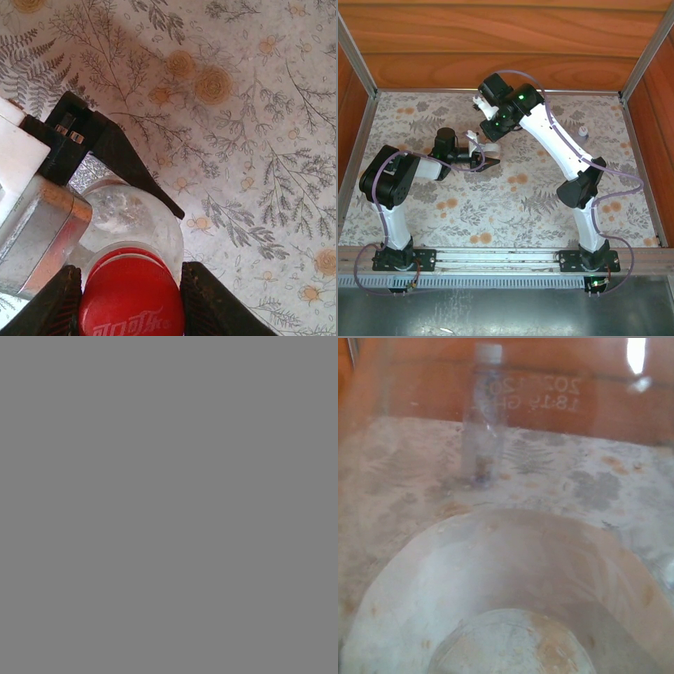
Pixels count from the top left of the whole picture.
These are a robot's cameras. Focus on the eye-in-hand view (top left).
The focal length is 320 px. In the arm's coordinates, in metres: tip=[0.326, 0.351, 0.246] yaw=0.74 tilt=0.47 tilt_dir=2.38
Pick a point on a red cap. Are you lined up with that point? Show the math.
Red cap: pixel (131, 316)
Where the gripper would land: (132, 279)
Offset right in the picture ≈ 0.000 m
Offset up in the picture ≈ -0.006 m
Picture right, in the arm's axes = (cos(yaw), sin(yaw)) = (cos(0.74), sin(0.74)) = (0.738, 0.674)
Picture up, in the arm's axes = (-sin(yaw), cos(yaw)) = (-0.674, 0.738)
Move = offset right · picture right + offset up · picture up = 0.000 · (0.738, 0.674) + (-0.006) · (-0.674, 0.738) = (0.004, -0.004) m
Goal = tip + move = (0.326, 0.351) + (0.004, -0.004) = (0.330, 0.347) m
Distance to move = √(0.004² + (-0.004)²) = 0.006 m
Lined up (within 0.02 m)? 0.006 < 0.02, so yes
